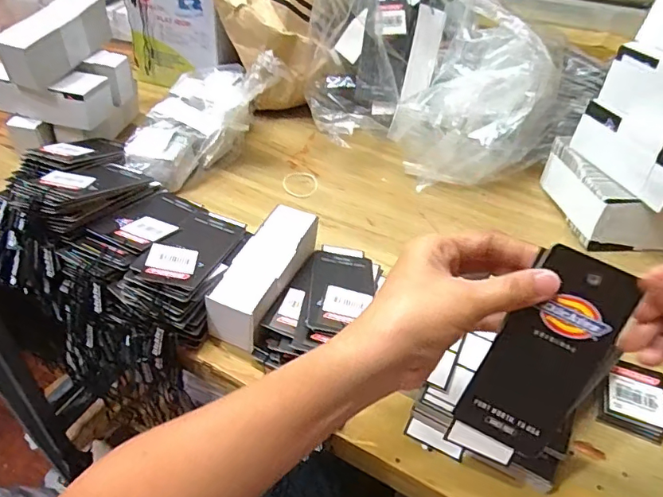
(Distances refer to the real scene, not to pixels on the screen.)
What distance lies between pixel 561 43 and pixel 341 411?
53.4 centimetres

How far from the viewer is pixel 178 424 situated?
0.873 ft

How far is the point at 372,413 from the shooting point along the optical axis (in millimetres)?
336

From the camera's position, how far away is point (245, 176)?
52.4 cm

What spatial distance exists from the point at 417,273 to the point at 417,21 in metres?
0.418

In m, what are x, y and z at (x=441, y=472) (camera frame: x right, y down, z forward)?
(0.066, 0.140, 0.312)

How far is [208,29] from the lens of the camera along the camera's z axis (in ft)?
1.957

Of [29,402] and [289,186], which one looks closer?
[289,186]

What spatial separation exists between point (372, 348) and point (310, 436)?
0.062 m

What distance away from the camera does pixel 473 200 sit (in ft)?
1.750

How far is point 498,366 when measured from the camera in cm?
28.1

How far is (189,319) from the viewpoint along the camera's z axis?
33.4 centimetres

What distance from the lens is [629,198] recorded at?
1.555 ft

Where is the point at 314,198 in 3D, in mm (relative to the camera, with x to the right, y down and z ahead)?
(-20, -50, 511)

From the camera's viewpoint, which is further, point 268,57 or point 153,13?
point 153,13

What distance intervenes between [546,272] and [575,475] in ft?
0.480

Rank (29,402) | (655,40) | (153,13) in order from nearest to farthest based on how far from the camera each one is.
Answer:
(655,40) → (153,13) → (29,402)

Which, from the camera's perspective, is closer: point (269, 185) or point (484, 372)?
point (484, 372)

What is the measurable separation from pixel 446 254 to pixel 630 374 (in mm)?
203

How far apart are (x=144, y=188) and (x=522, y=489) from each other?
378mm

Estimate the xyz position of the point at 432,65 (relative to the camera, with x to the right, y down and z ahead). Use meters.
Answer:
(0.111, -0.210, 0.606)

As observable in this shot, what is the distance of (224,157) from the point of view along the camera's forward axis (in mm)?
542

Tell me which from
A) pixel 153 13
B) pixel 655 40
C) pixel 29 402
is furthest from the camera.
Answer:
pixel 29 402
